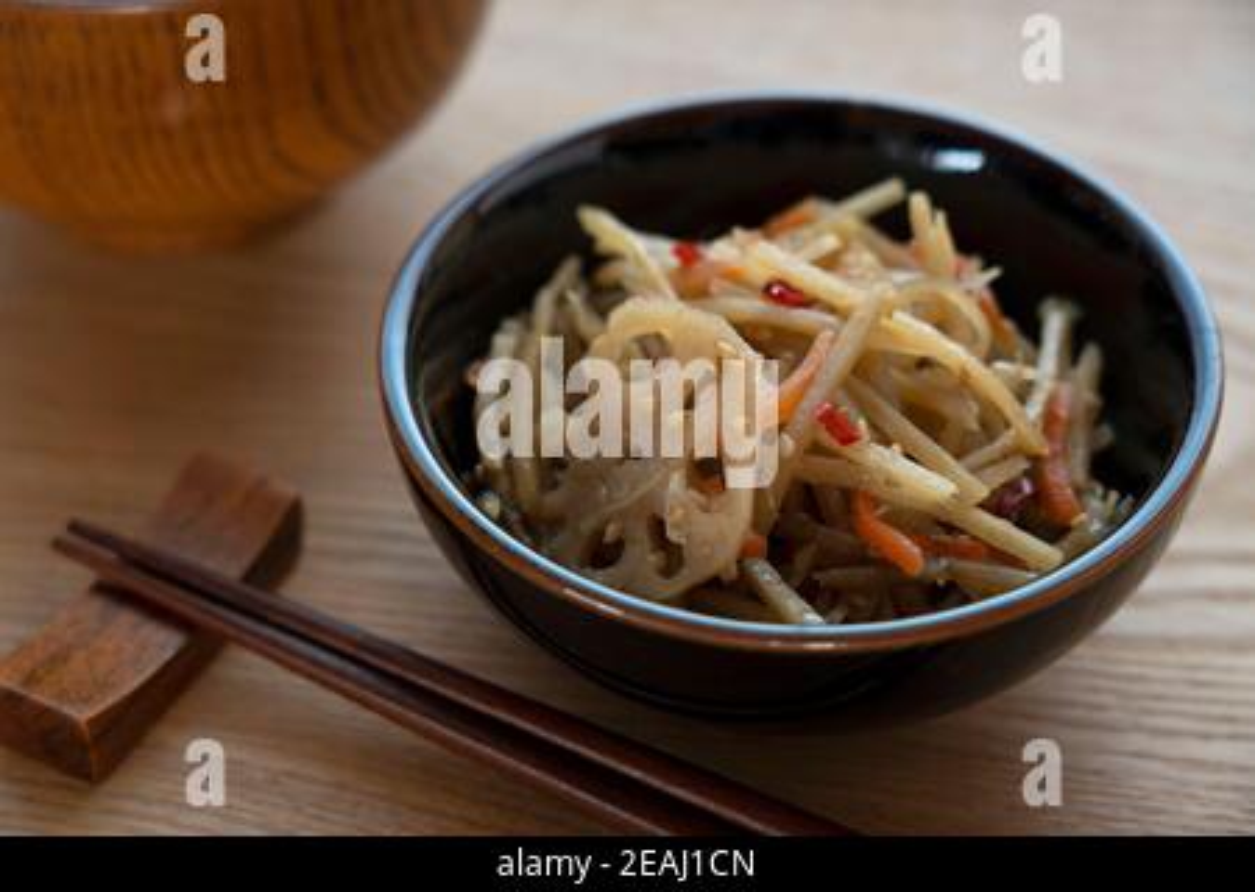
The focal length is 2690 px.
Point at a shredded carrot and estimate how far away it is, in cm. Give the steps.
Position in the image: (1058, 464)
Opposite edges: (1058, 386), (1061, 525)
Size in pixels = sqrt((1061 - 1058)^2 + (525 - 386)^2) = 139 px
Actual size ≈ 2.1 cm
Distance from the camera = focal length * actual size / size in pixels = 2690 * 2.1 / 139 = 40.6 cm
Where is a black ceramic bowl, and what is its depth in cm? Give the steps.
Position in the image: (748, 188)
Opposite edges: (389, 363), (1217, 405)
Size in pixels = sqrt((1217 - 389)^2 + (405 - 363)^2) = 829 px
Actual size ≈ 12.9 cm
Distance from the camera = focal length * actual size / size in pixels = 2690 * 12.9 / 829 = 41.9 cm
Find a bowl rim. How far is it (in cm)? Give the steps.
Position in the image: (796, 634)
Opposite edges: (386, 391), (1214, 425)
Size in pixels = sqrt((1214 - 386)^2 + (425 - 391)^2) = 829 px
Actual size ≈ 11.5 cm
Distance from the camera = focal length * actual size / size in pixels = 2690 * 11.5 / 829 = 37.3 cm
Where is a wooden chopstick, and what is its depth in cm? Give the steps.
Position in the image: (447, 701)
Opposite edges: (62, 539), (843, 829)
Size in pixels = sqrt((843 - 62)^2 + (829 - 539)^2) = 833 px
Actual size ≈ 12.1 cm
Distance from the camera = focal length * actual size / size in pixels = 2690 * 12.1 / 833 = 39.1 cm
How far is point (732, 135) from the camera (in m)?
0.447
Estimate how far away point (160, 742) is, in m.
0.403
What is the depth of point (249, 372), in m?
0.470
